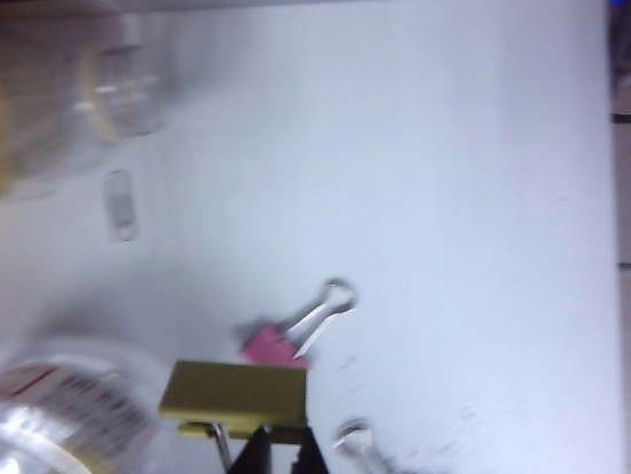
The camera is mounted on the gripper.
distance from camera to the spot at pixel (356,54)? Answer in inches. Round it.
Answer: Around 8 inches.
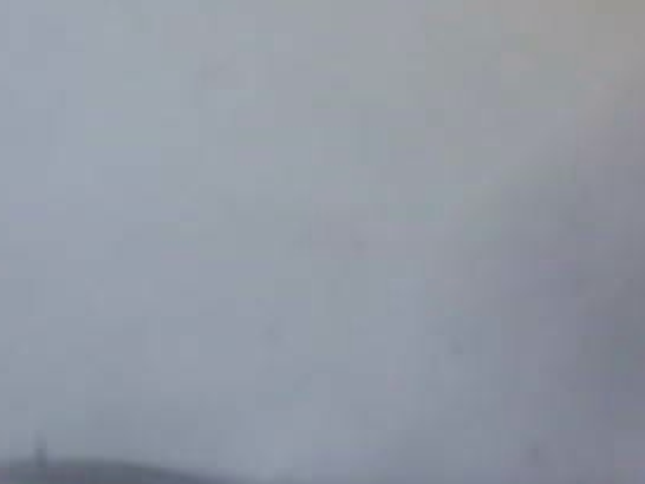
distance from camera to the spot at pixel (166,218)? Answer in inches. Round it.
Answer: Around 4 inches.
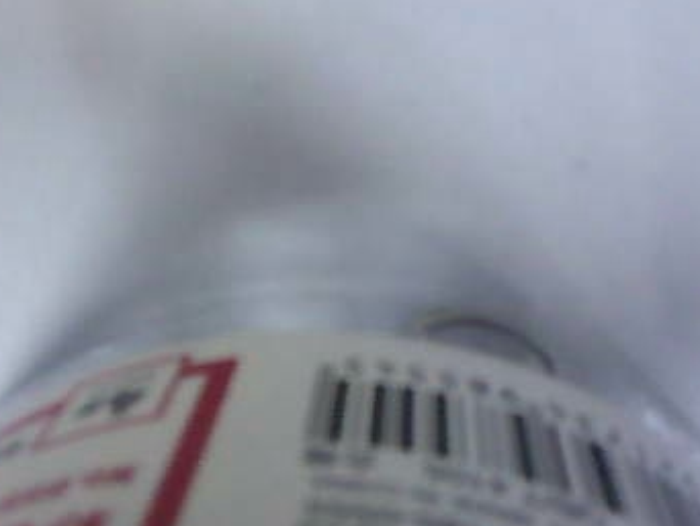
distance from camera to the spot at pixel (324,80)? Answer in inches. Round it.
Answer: Around 3 inches.
